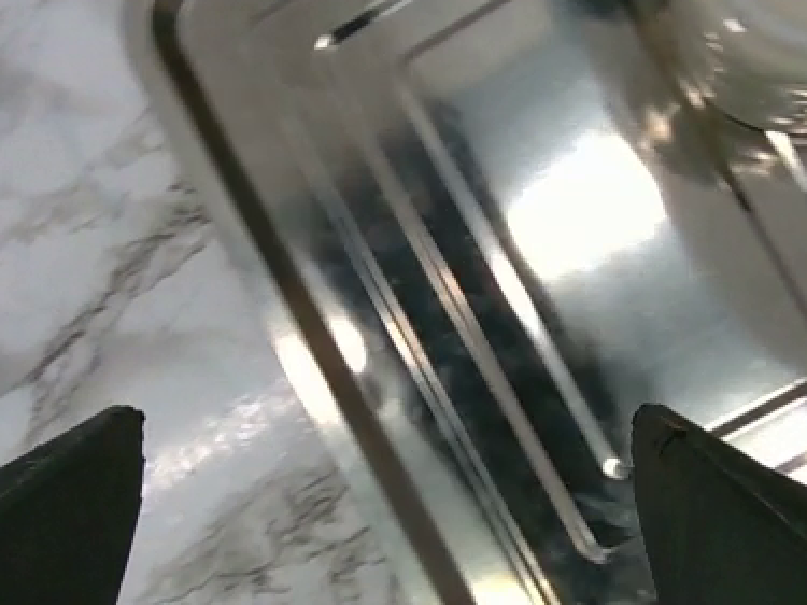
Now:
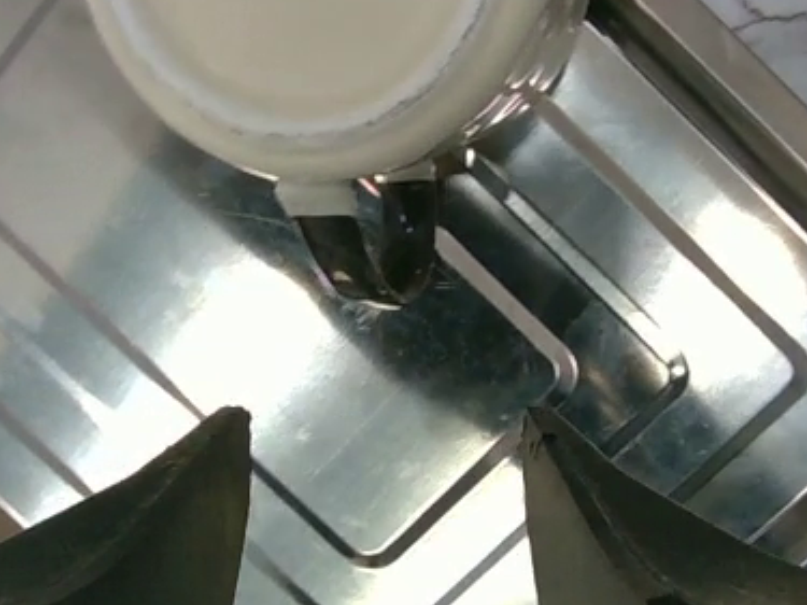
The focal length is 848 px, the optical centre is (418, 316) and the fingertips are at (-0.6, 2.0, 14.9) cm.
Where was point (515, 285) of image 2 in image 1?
[804, 277]
